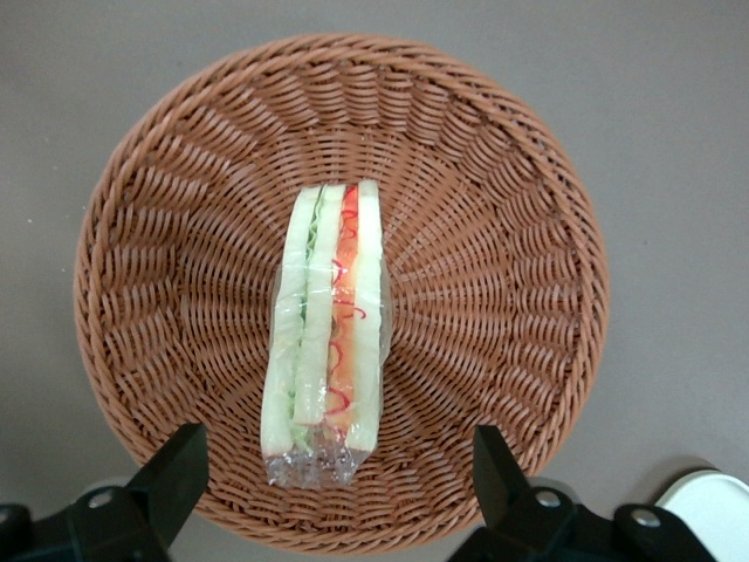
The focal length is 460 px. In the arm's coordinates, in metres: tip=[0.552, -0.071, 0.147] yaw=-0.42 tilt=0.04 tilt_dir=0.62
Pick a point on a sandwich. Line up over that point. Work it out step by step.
Sandwich: at (324, 335)
Where the gripper would land: (346, 408)
Error right in the image: about -0.010 m
Error up in the image: about 0.026 m
Image right, in the arm's axes = (cos(yaw), sin(yaw)) = (cos(-0.42), sin(-0.42)) = (0.913, -0.408)
Image up, in the arm's axes = (-sin(yaw), cos(yaw)) = (0.408, 0.913)
Move = error right * image right + error up * image up = -0.010 * (0.913, -0.408) + 0.026 * (0.408, 0.913) = (0.001, 0.028) m
Goal = tip + move = (0.552, -0.071) + (0.001, 0.028) = (0.553, -0.043) m
Length of the move = sqrt(0.001^2 + 0.028^2) = 0.028 m
Lined up already (within 0.02 m)? 0.028 >= 0.02, so no
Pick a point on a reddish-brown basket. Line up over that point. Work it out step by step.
Reddish-brown basket: at (502, 293)
Where the gripper would land: (346, 408)
Error right in the image: about 0.097 m
Error up in the image: about 0.030 m
Image right, in the arm's axes = (cos(yaw), sin(yaw)) = (cos(-0.42), sin(-0.42)) = (0.913, -0.408)
Image up, in the arm's axes = (-sin(yaw), cos(yaw)) = (0.408, 0.913)
Move = error right * image right + error up * image up = 0.097 * (0.913, -0.408) + 0.030 * (0.408, 0.913) = (0.101, -0.012) m
Goal = tip + move = (0.552, -0.071) + (0.101, -0.012) = (0.653, -0.083) m
Length of the move = sqrt(0.101^2 + (-0.012)^2) = 0.102 m
Lined up already (within 0.02 m)? 0.102 >= 0.02, so no
